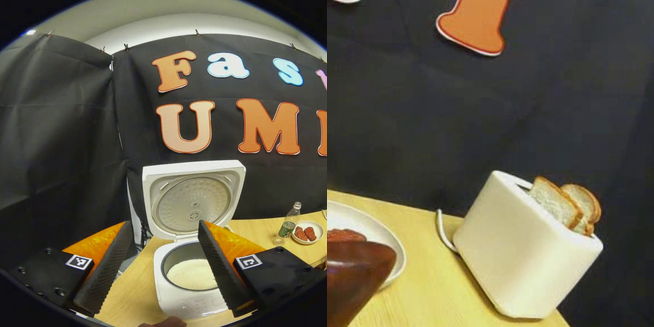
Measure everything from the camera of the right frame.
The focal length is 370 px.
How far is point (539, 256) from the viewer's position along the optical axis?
0.476 m

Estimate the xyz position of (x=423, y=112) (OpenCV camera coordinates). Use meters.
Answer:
(-0.133, -0.117, 0.742)

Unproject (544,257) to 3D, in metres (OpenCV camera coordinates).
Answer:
(0.081, 0.131, 0.473)

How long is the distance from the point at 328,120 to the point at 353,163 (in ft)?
0.380

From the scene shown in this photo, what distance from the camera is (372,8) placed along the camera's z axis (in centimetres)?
61.3

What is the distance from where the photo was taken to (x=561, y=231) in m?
0.472

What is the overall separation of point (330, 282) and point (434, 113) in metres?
0.703

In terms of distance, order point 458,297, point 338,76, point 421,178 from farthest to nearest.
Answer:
point 421,178 → point 338,76 → point 458,297

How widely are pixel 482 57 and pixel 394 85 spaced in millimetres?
215

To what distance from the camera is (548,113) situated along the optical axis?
2.997ft

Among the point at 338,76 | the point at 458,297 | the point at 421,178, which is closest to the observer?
the point at 458,297

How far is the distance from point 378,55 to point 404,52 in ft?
0.175

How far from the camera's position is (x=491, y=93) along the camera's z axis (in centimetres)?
81.2

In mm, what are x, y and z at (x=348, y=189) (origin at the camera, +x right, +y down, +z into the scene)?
(-298, 62, 715)

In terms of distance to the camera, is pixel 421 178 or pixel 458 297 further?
pixel 421 178

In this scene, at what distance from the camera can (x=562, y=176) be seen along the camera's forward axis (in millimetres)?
1001

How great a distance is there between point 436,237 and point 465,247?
0.271 feet

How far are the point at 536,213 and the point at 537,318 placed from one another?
19.1 cm

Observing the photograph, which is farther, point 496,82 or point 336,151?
point 496,82

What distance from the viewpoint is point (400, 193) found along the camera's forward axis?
784 millimetres

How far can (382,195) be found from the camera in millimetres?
762

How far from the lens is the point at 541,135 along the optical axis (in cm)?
92.5
